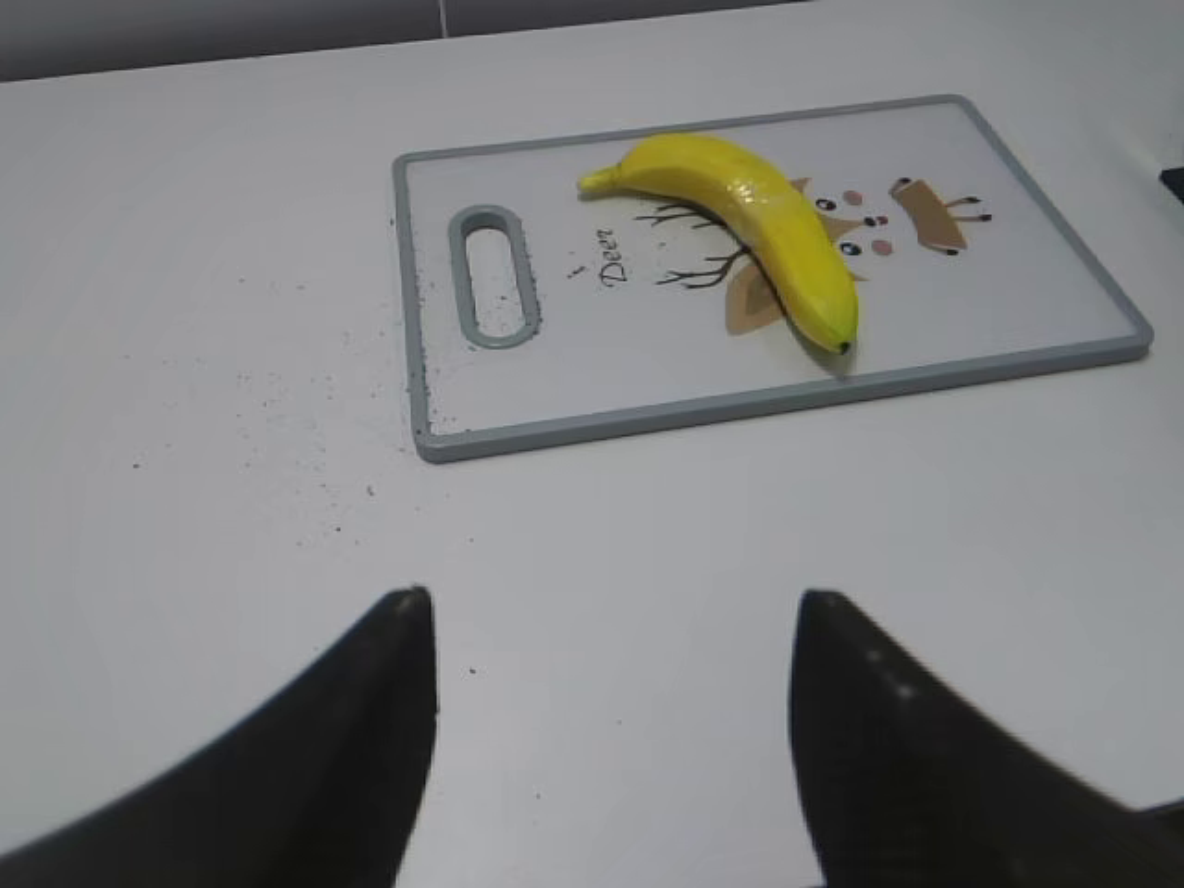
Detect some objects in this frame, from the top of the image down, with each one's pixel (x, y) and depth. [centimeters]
- yellow banana: [755, 200], 46.5 cm
- white cutting board: [968, 272], 46.9 cm

